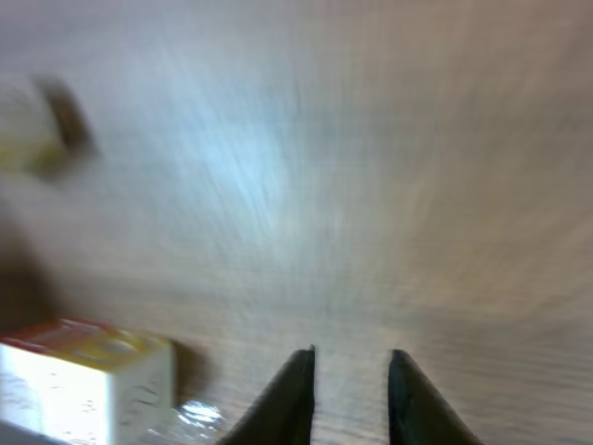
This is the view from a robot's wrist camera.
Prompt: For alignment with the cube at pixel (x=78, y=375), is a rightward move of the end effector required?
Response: nope

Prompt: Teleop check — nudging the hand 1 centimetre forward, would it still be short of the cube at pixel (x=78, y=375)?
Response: yep

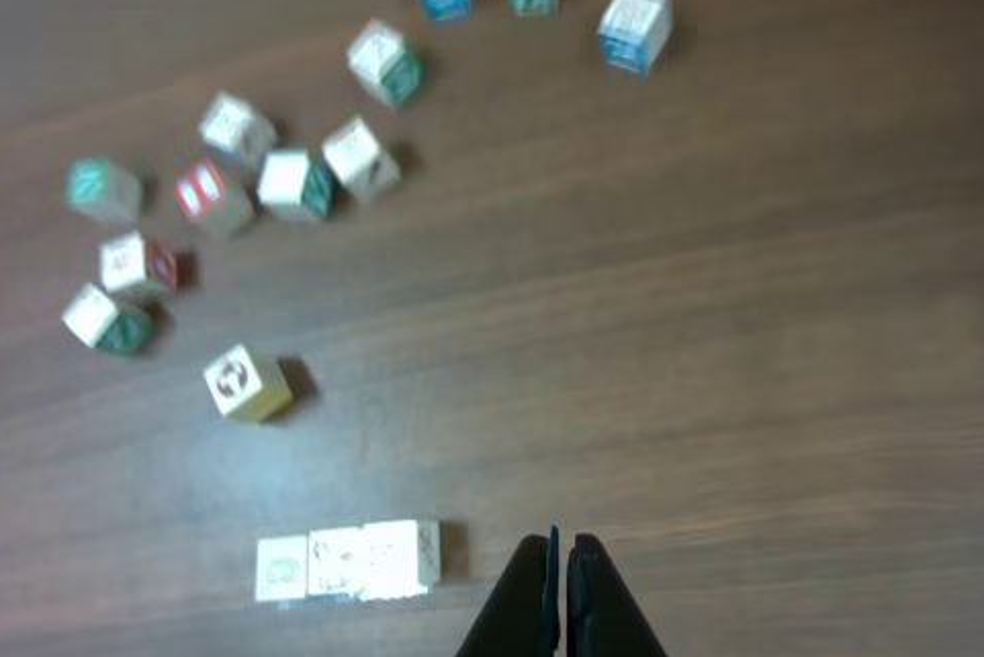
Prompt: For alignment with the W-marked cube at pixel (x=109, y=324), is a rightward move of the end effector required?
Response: nope

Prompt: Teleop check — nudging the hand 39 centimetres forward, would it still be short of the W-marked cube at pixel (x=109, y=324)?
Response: nope

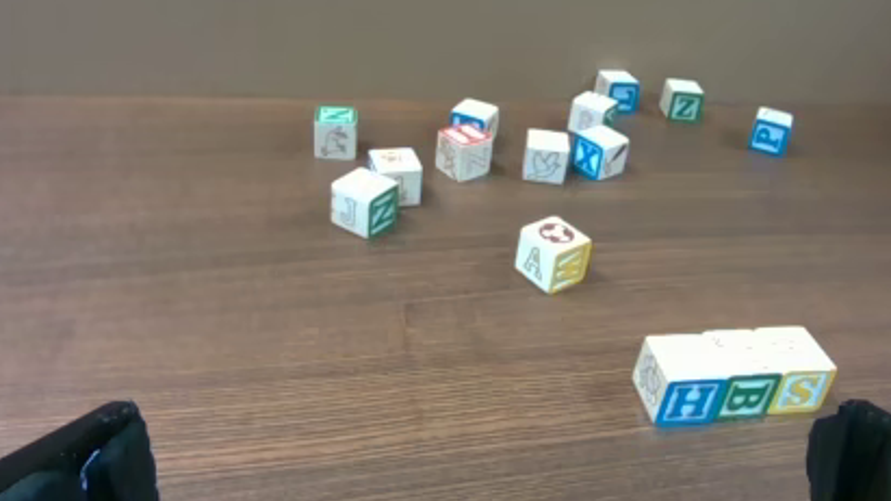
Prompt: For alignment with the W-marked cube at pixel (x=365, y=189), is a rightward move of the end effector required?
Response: nope

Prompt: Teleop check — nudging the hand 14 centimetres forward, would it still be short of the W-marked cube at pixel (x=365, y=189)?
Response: yep

